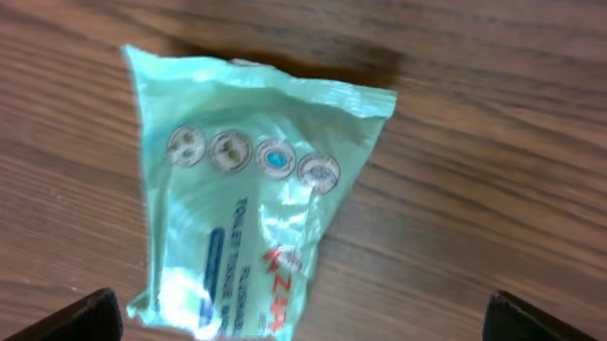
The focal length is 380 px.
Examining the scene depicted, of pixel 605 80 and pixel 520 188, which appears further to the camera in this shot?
pixel 520 188

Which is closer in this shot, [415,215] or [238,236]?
[238,236]

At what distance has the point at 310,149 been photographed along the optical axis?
0.117 metres

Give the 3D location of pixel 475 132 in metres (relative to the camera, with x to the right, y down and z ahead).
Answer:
(0.061, -0.014, 0.134)

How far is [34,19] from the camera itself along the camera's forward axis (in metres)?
0.145

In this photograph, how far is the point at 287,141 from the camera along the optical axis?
0.117 metres

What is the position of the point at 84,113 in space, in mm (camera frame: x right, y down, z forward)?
(-94, -24, 160)

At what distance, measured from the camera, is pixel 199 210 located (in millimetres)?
121

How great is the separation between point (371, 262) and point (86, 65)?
14.6cm

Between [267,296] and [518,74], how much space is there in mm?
114

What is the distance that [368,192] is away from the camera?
5.97 inches

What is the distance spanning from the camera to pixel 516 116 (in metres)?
0.129

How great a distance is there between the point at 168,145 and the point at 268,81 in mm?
38

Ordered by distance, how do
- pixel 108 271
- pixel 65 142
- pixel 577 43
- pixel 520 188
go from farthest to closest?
1. pixel 108 271
2. pixel 65 142
3. pixel 520 188
4. pixel 577 43

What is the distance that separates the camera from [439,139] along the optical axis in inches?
5.39

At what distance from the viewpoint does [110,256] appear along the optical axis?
196mm

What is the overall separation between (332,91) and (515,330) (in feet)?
0.263

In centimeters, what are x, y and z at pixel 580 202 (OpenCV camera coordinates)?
(10.2, 1.2, 13.8)

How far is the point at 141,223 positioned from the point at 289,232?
0.092m

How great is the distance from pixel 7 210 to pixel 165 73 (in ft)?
0.479

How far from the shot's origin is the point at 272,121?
0.117 m

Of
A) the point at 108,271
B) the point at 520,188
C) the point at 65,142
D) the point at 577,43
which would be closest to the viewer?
the point at 577,43

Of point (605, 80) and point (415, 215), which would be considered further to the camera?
point (415, 215)
